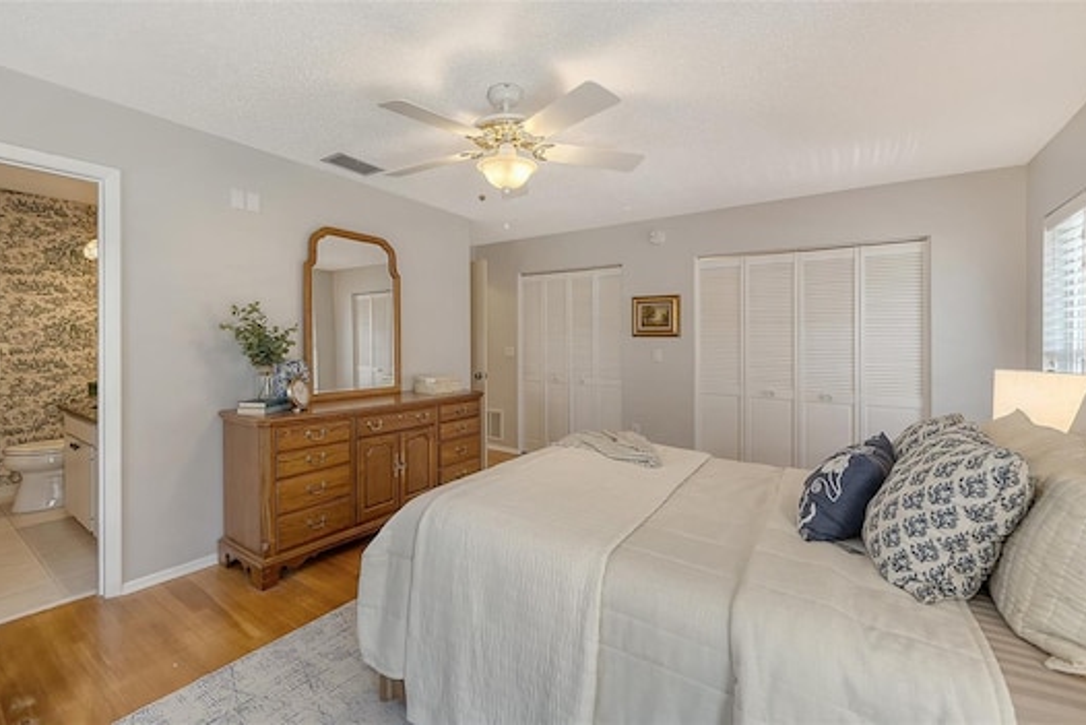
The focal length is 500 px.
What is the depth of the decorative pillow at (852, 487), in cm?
149.7
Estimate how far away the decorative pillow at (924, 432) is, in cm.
168.3
